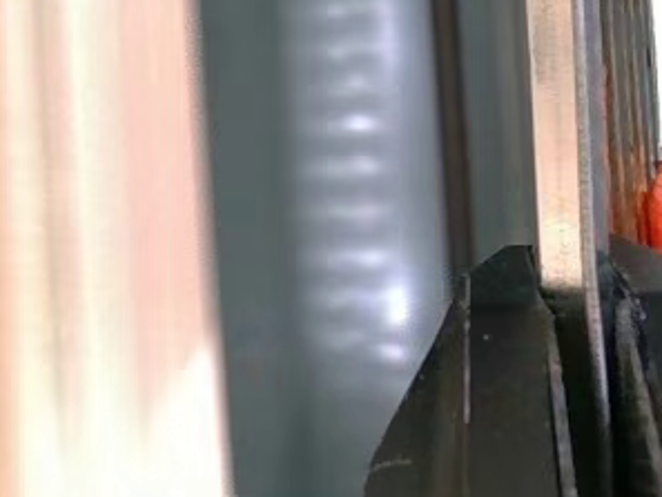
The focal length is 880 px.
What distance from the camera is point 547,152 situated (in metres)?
0.074

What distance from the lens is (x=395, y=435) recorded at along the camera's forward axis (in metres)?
0.069

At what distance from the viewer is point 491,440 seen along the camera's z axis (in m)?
0.063

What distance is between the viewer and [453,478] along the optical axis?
0.062 m

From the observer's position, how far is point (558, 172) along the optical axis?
0.074 meters

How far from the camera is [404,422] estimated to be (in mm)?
69
